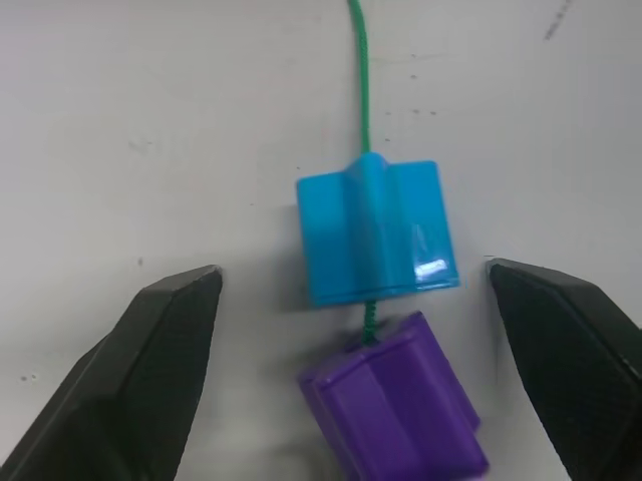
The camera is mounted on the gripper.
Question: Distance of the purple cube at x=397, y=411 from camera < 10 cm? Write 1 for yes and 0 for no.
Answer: 1

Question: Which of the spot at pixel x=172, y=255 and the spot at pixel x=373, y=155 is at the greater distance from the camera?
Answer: The spot at pixel x=172, y=255.

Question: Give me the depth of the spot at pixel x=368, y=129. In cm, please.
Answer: Approximately 11.2 cm.

